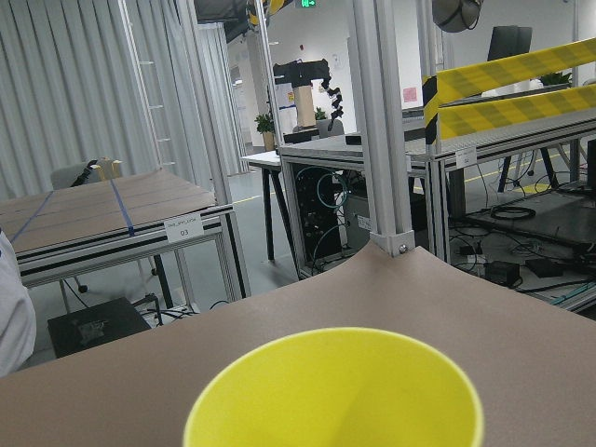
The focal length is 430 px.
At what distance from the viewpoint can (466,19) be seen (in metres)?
1.577

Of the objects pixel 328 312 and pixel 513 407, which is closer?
pixel 513 407

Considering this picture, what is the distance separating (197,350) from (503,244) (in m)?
2.370

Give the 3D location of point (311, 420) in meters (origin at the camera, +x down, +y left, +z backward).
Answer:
(0.093, -0.006, -0.205)

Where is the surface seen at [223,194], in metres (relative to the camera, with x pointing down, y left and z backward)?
(-0.072, 0.172, -1.002)

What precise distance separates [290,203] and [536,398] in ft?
7.040

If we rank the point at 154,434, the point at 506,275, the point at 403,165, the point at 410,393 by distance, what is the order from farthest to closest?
the point at 506,275
the point at 403,165
the point at 154,434
the point at 410,393

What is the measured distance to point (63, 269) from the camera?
34.42 inches

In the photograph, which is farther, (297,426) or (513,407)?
(513,407)

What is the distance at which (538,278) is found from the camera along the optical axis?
1.927 m

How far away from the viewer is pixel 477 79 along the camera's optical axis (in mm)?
1294

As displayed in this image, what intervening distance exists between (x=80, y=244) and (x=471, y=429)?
0.907 metres

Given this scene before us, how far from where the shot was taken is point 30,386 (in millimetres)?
330

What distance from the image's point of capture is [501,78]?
1333mm

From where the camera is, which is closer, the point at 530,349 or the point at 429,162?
the point at 530,349

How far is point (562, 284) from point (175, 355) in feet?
6.379

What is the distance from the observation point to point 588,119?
1491mm

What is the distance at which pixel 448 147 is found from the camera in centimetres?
128.8

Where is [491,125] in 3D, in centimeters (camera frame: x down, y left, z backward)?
(-31.3, -60.3, -134.9)

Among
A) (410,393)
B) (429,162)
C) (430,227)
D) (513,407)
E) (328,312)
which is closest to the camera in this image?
(410,393)

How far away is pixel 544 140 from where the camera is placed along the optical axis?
141.8 cm

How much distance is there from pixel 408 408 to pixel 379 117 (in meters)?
0.277

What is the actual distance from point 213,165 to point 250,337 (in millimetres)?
686
